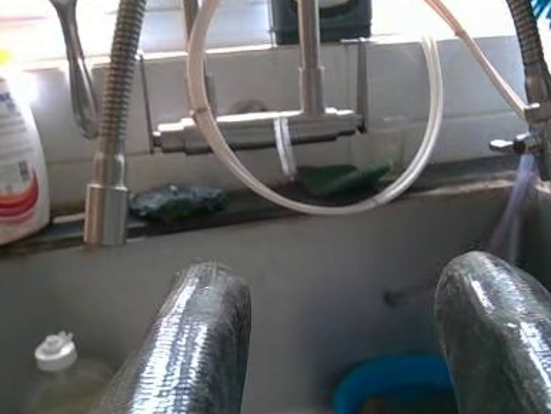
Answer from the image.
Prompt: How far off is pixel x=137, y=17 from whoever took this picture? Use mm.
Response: 318 millimeters

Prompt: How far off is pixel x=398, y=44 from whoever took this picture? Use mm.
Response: 528 millimeters

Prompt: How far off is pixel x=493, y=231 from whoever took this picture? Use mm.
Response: 534 millimeters

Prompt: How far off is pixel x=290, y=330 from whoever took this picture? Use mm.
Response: 514 millimeters

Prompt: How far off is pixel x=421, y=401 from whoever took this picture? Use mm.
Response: 514 millimeters

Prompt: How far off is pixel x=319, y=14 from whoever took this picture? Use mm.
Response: 521 millimeters

